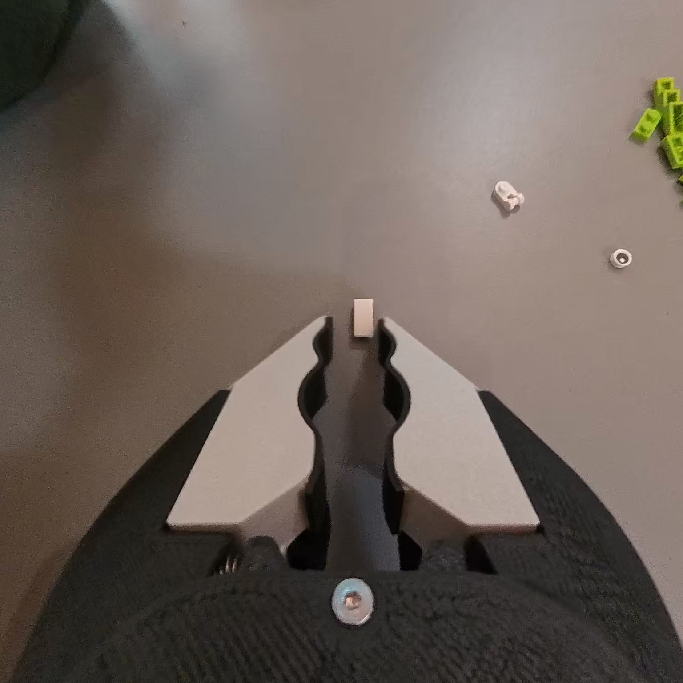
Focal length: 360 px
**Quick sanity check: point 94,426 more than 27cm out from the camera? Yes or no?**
No

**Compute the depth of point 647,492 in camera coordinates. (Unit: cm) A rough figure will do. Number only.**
13

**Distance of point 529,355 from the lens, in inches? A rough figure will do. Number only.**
6

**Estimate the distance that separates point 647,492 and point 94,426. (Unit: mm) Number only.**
222

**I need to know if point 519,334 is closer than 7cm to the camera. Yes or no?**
No

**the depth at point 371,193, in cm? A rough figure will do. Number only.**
17

